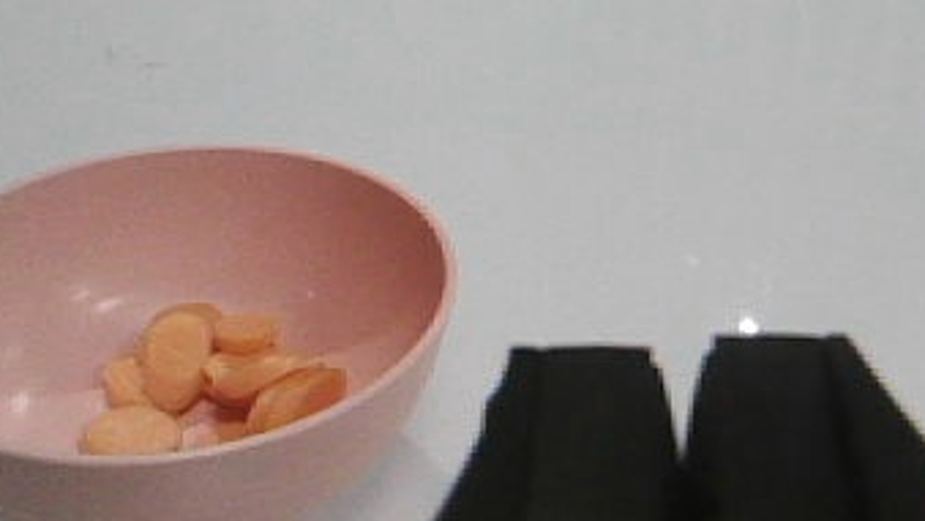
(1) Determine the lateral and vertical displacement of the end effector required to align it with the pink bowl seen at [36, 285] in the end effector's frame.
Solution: You'd move 16.8 cm to the left and 10.8 cm down.
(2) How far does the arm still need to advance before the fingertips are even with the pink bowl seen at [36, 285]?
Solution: I'd say 21.8 cm.
